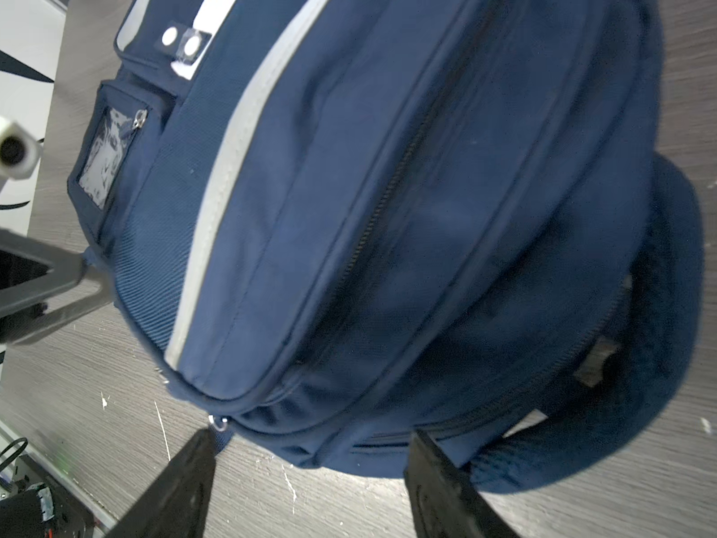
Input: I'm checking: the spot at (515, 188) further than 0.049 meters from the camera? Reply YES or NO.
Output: YES
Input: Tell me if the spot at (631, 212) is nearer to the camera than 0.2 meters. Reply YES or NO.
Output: YES
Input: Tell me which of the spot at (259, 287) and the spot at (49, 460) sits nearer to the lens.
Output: The spot at (259, 287)
